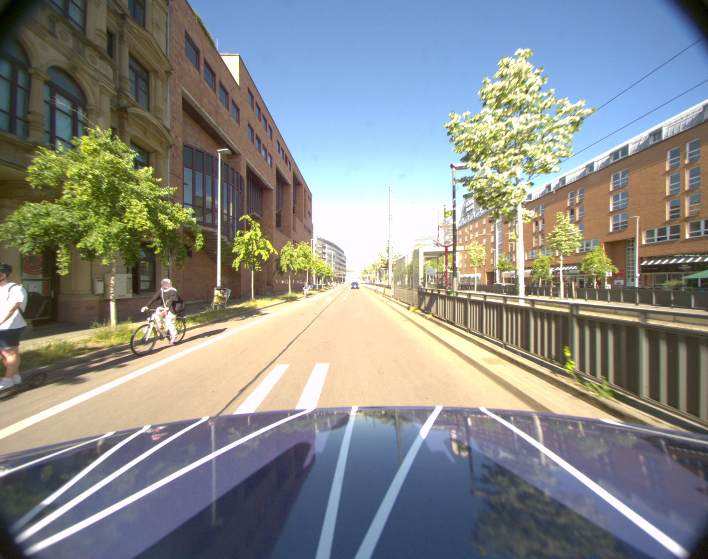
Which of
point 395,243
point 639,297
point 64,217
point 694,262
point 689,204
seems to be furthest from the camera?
point 689,204

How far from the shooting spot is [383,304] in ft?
57.5

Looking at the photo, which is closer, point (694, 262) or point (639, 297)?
point (639, 297)

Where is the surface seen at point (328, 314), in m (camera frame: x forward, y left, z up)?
(12.84, 1.37, -1.69)

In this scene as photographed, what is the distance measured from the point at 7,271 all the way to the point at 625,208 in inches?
2025

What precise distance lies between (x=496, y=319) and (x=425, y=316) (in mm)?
4912

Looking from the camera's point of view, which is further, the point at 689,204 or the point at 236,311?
the point at 689,204

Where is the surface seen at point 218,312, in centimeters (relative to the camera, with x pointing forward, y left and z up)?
(1257, 693, -154)

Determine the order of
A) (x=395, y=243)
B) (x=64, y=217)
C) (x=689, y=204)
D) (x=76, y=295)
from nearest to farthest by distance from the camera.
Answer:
(x=64, y=217)
(x=76, y=295)
(x=395, y=243)
(x=689, y=204)

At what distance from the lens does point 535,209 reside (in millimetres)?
47896

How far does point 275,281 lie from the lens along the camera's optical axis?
30950 mm

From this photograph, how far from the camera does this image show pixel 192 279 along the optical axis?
17.0 m

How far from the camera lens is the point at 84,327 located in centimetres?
887

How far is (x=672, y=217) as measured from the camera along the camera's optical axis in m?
28.3

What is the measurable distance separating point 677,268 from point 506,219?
3726 centimetres

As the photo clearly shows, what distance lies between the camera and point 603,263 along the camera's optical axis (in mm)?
29065

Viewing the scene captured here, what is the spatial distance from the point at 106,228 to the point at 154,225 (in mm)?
970

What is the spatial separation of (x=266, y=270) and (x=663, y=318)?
2852 cm

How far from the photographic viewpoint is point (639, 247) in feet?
99.0

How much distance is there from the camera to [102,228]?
20.2 ft

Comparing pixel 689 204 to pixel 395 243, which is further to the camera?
pixel 689 204

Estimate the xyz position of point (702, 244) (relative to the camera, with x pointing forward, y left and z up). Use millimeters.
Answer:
(24526, -34294, 3688)

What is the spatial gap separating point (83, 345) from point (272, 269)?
2403 cm
